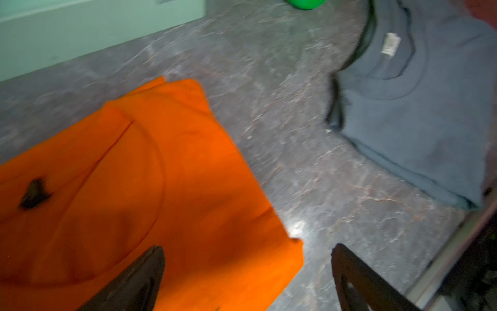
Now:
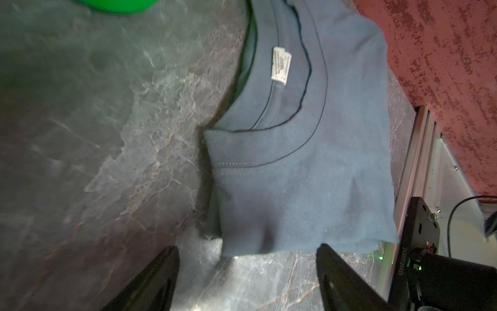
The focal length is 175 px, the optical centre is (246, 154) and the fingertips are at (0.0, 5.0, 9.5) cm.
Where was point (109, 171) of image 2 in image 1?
[289, 80]
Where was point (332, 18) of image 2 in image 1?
[440, 18]
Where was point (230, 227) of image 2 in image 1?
[347, 119]
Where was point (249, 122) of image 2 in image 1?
[364, 72]
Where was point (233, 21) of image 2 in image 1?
[358, 17]
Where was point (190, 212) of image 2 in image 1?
[320, 114]
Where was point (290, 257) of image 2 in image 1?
[375, 170]
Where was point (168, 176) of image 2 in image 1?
[312, 92]
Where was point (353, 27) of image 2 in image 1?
[463, 26]
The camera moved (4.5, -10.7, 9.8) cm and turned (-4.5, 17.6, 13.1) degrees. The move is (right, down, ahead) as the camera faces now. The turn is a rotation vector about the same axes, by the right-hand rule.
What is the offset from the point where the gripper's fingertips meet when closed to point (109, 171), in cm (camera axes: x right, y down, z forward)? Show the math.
Same point in image 1: (289, 80)
Lens distortion: small, but non-square pixels can throw off triangulation
Estimated depth ≈ 9.9 cm
Right of the camera = (x − centre x) × depth ÷ focal length = (109 − 246) × 9.9 ÷ 175 = -7.8 cm
Down from the camera = (y − centre y) × depth ÷ focal length = (171 − 154) × 9.9 ÷ 175 = 1.0 cm
From the fingertips = (right, down, depth) − fingertips = (-7.8, 1.0, 9.9) − (0.0, 5.0, 9.5) = (-7.8, -4.0, 0.4) cm
Between the fingers? no
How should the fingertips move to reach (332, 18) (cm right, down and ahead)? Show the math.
Same point in image 1: (440, 18)
Lens distortion: small, but non-square pixels can throw off triangulation
Estimated depth ≈ 20.0 cm
Right of the camera ≈ 9.8 cm
Down from the camera ≈ -14.6 cm
From the fingertips = (right, down, depth) − fingertips = (9.8, -14.6, 20.0) − (0.0, 5.0, 9.5) = (9.8, -19.6, 10.5) cm
Between the fingers? no
